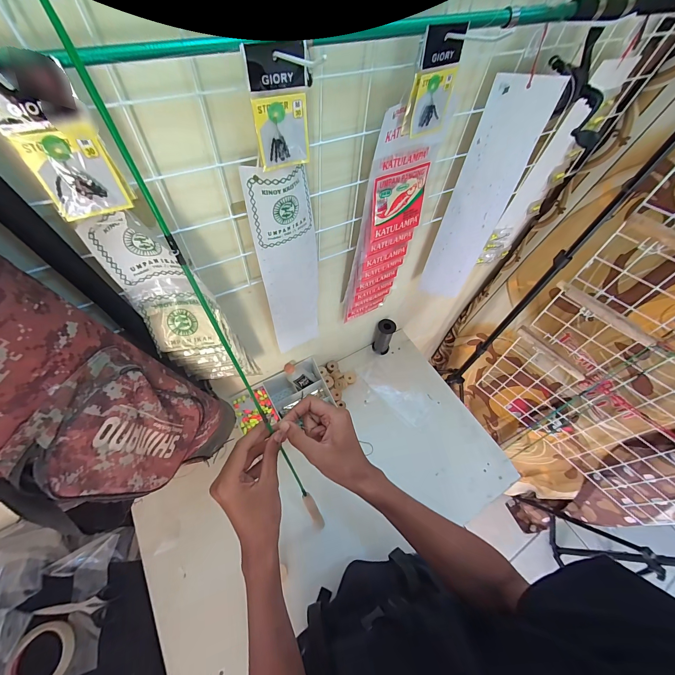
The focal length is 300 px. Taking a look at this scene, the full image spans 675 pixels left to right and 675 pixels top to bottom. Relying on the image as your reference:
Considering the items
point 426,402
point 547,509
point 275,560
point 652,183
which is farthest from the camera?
point 547,509

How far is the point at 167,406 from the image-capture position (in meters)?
0.41

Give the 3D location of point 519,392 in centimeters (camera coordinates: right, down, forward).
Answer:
(60.3, 18.2, 98.7)

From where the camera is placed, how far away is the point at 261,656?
0.31 m

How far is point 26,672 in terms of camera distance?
0.50 metres

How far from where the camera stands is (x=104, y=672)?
0.51 metres

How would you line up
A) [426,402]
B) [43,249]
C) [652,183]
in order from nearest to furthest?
[43,249] → [652,183] → [426,402]

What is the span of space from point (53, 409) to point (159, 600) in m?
0.53

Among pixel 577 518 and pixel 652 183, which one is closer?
pixel 652 183

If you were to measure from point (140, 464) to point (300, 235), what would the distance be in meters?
0.36

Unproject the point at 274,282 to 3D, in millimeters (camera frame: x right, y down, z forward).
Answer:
(-93, -82, 442)

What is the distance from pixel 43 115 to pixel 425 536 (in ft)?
1.72

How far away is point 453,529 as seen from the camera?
14.62 inches

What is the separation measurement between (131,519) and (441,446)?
0.72 metres

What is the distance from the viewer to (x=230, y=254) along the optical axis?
0.40 meters

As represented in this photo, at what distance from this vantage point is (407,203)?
0.46m

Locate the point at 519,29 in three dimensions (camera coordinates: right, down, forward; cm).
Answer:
(21.8, -37.0, 35.8)

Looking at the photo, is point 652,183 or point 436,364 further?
point 436,364

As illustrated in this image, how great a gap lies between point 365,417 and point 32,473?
628 millimetres

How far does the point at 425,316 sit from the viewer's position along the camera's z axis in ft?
3.24

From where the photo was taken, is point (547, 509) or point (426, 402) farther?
point (547, 509)

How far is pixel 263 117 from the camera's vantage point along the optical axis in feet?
0.89

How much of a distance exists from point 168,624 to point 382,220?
813 millimetres
